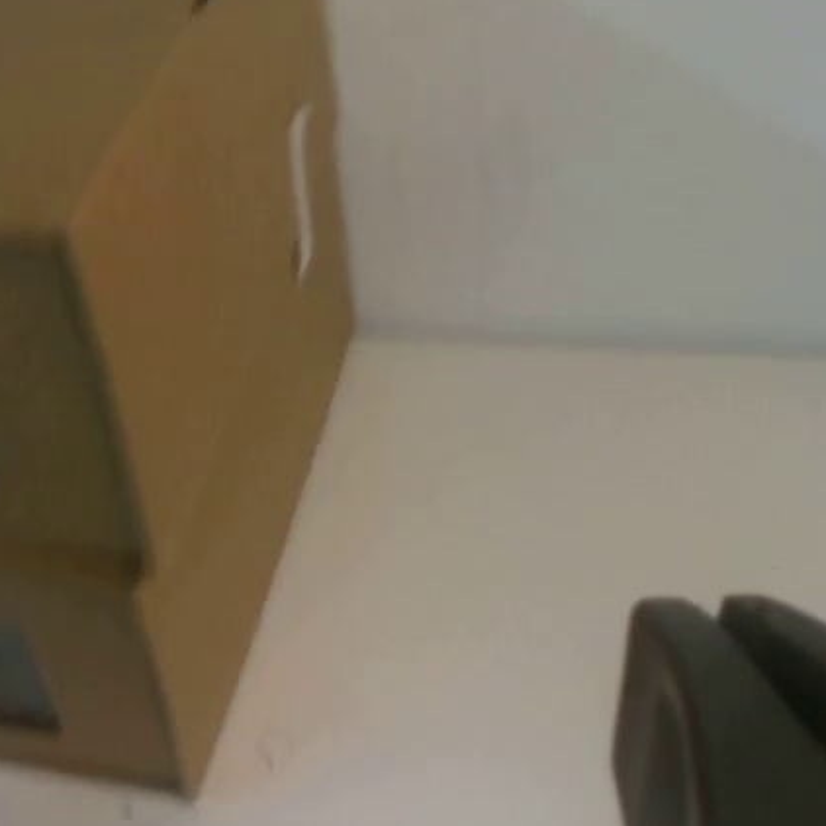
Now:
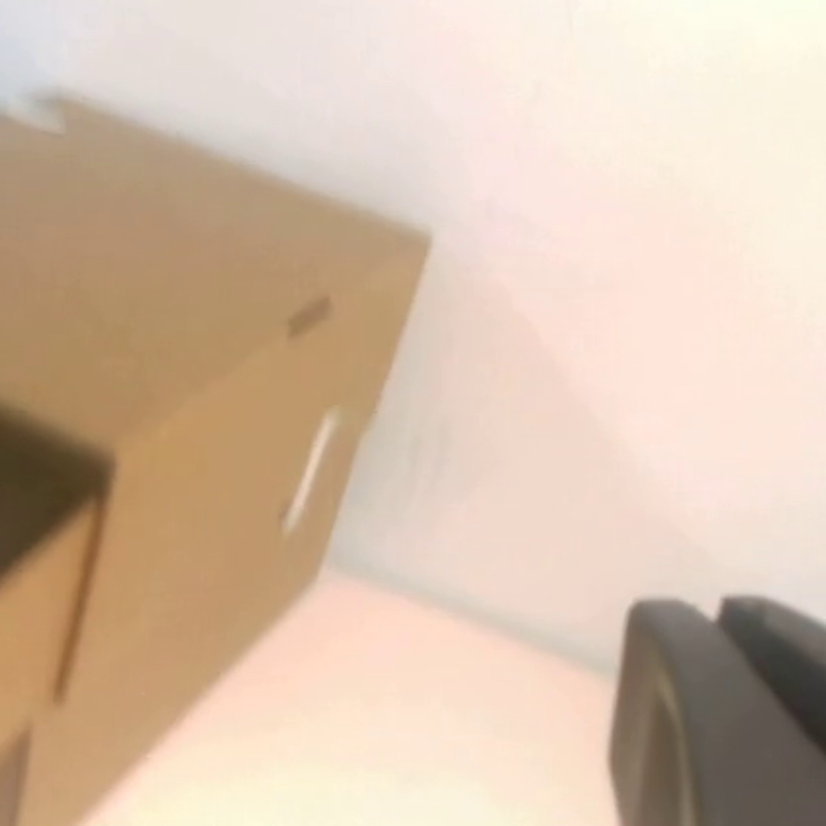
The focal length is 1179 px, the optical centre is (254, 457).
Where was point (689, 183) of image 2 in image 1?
out of view
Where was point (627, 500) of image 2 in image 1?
[786, 142]
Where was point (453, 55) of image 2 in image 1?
out of view
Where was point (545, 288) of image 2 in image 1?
out of view
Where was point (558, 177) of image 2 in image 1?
out of view
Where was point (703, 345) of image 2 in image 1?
out of view
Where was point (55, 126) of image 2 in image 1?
out of view
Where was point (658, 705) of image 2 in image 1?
on the gripper
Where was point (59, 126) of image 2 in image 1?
out of view
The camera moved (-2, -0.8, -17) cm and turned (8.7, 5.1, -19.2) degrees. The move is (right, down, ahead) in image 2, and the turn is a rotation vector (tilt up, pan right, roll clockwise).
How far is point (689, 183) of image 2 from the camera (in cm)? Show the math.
Same point in image 1: out of view, so can't triangulate
Depth ≈ 63.8 cm
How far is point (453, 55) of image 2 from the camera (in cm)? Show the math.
Same point in image 1: out of view, so can't triangulate
Depth ≈ 65.3 cm
